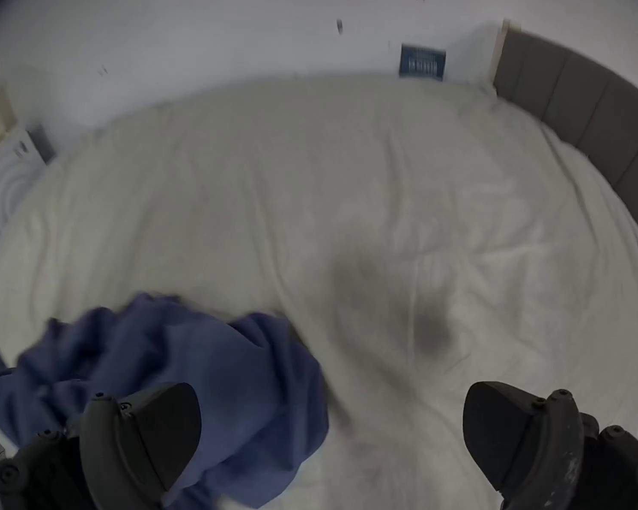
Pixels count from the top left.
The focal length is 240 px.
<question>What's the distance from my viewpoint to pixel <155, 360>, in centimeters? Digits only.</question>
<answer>16.3</answer>
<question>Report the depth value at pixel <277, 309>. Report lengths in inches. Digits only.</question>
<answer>7.8</answer>
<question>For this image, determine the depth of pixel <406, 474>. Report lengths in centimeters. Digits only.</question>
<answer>11.7</answer>
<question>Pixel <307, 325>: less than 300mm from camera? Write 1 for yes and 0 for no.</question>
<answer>1</answer>
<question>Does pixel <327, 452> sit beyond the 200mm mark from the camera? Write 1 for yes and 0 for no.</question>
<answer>0</answer>
